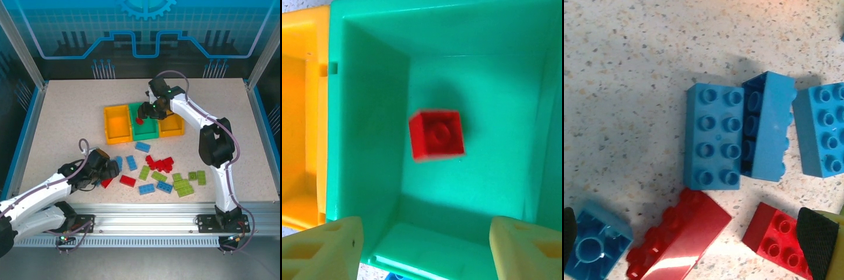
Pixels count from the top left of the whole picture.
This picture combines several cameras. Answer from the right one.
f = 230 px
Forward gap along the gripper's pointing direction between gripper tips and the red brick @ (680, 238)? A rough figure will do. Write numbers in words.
two centimetres
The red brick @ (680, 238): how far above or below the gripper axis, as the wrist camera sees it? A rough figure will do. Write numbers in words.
down by three centimetres
